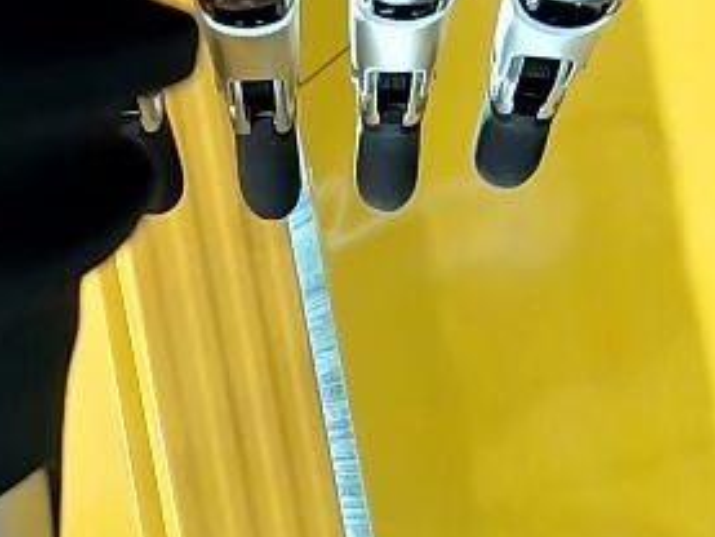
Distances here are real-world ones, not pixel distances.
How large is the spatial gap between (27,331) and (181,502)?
0.085m

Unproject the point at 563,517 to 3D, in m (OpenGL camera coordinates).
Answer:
(0.112, -0.135, -0.427)

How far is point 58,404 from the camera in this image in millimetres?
67

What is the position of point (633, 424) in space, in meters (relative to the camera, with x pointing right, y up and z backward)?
(0.134, -0.076, -0.388)

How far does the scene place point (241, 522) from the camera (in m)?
0.141

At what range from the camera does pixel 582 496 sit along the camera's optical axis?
416 mm

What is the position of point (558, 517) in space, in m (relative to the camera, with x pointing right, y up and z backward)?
(0.110, -0.136, -0.431)

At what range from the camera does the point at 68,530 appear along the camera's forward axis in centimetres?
17.4

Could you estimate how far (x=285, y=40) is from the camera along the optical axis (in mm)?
132

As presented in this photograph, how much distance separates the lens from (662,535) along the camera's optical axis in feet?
1.246

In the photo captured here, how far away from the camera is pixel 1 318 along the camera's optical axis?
5.7cm

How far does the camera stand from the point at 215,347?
145mm

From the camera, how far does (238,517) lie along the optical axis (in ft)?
0.462
